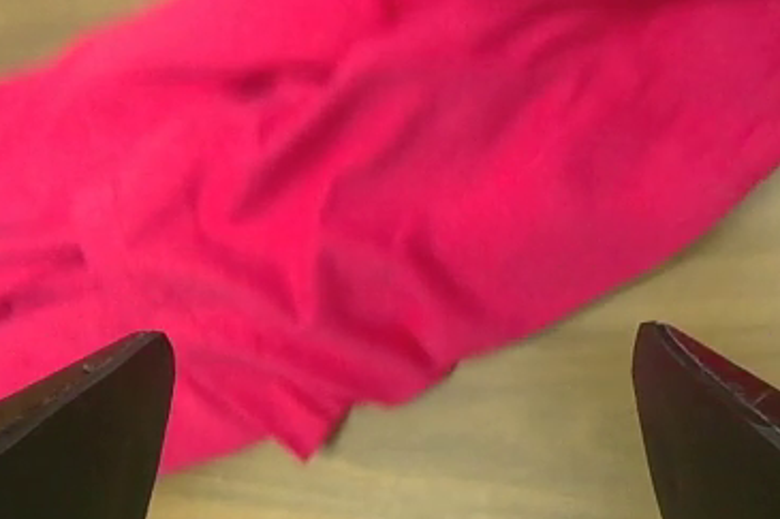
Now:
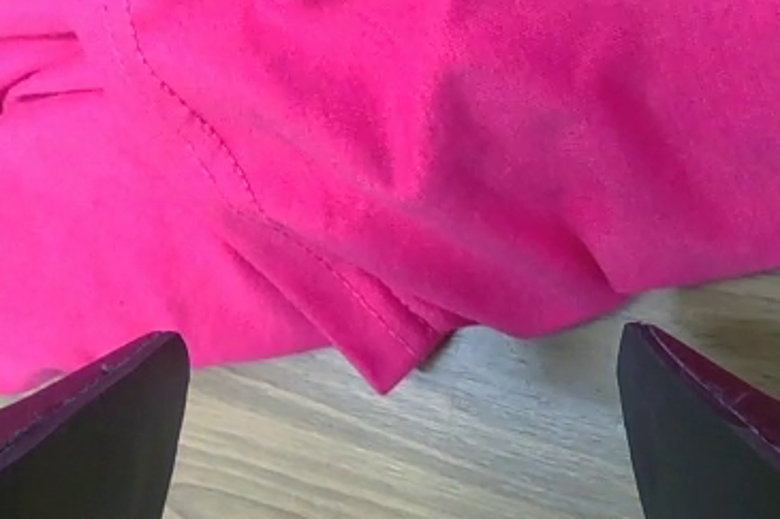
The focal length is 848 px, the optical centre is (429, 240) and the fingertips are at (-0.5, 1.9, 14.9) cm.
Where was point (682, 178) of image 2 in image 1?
[463, 291]
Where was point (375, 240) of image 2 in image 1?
[288, 358]
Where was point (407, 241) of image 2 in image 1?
[309, 356]
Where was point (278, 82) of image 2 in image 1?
[220, 268]
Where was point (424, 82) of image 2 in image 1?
[309, 258]
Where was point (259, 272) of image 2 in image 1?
[212, 393]
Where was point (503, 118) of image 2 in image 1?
[357, 273]
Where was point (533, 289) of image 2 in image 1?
[390, 374]
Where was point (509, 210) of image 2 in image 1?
[368, 327]
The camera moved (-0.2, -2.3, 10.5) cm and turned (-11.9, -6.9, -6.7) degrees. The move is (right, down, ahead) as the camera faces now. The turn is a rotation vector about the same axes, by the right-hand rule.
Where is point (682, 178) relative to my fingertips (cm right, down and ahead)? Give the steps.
Same point in image 1: (463, 291)
Lens distortion: small
With the camera's turn undone = (463, 291) rotated by (11.9, 6.9, 6.7) degrees = (571, 123)
Shift in x = 571 - 682 = -111 px
Pixels from centre = 571 - 429 = 142 px
Depth = (focal length * move right - pixels from centre * move ahead) / shift = (848 * (-0.2) - 142 * 10.5) / (-111) = (-169.6 - 1491) / (-111) = -1660.6 / (-111) = 15.0 cm
Right of the camera = (x - centre x) * depth / focal length = (682 - 429) * 15.0 / 848 = 4.5 cm
Down from the camera = (y - centre y) * depth / focal length = (178 - 240) * 15.0 / 848 = -1.1 cm
Offset = (right, down, depth) - fingertips = (4.5, -1.1, 15.0) - (-0.5, 1.9, 14.9) = (5.0, -3.0, 0.1) cm
Between the fingers? no
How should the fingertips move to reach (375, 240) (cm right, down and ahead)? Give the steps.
Same point in image 1: (288, 358)
Lens distortion: small
With the camera's turn undone = (288, 358) rotated by (11.9, 6.9, 6.7) degrees = (390, 170)
Shift in y = 170 - 240 = -70 px
Pixels from centre = 170 - 240 = -70 px
Depth = (focal length * move down - pixels from centre * move ahead) / shift = (848 * (-2.3) - (-70) * 10.5) / (-70) = (-1950.4 - (-735)) / (-70) = -1215.4 / (-70) = 17.4 cm
Right of the camera = (x - centre x) * depth / focal length = (375 - 429) * 17.4 / 848 = -1.1 cm
Down from the camera = (y - centre y) * depth / focal length = (240 - 240) * 17.4 / 848 = 0.0 cm
Offset = (right, down, depth) - fingertips = (-1.1, 0.0, 17.4) - (-0.5, 1.9, 14.9) = (-0.6, -1.9, 2.5) cm
Between the fingers? no
